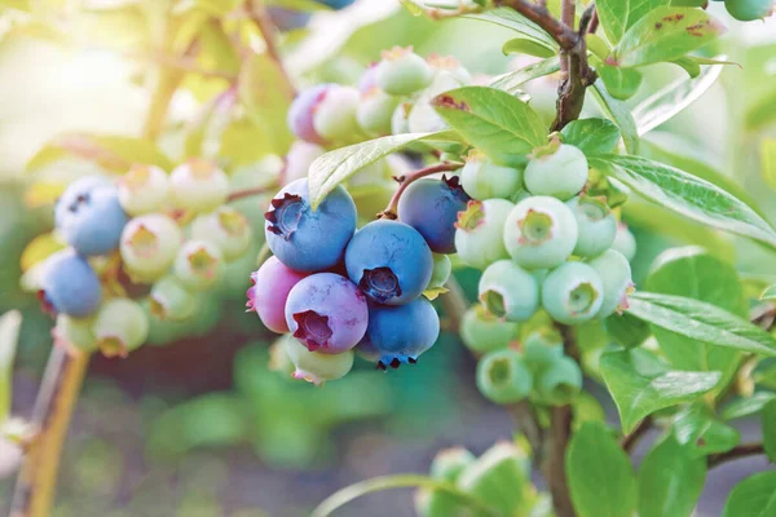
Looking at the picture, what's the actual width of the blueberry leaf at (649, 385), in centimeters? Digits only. 1.5
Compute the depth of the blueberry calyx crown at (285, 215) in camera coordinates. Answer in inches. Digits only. 8.4
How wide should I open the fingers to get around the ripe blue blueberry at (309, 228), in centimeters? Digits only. 1.6
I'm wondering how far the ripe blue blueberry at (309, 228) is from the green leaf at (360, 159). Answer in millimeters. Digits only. 14
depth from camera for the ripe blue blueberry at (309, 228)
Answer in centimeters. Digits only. 21.0
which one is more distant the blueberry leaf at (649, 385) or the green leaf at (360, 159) blueberry leaf
